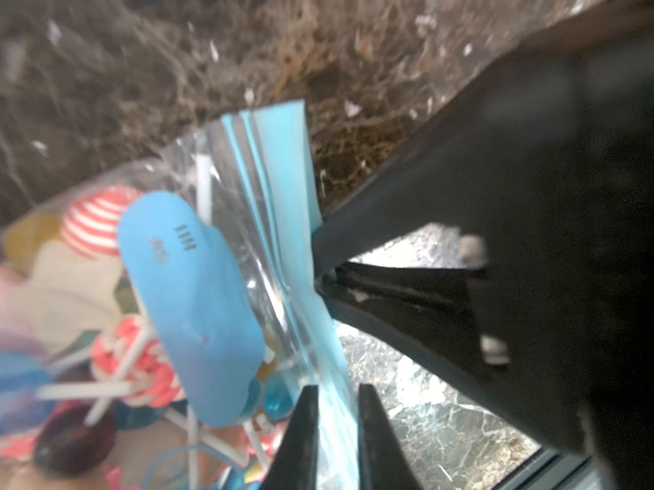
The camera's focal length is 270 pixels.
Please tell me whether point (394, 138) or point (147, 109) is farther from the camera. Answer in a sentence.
Of point (394, 138) and point (147, 109), the camera is farther from point (394, 138).

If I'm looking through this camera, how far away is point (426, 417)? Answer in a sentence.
Along the camera's viewing axis, point (426, 417) is 13.8 cm out.

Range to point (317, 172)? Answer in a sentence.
The depth at point (317, 172) is 9.6 cm.

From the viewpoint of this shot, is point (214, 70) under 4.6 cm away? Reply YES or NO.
NO.

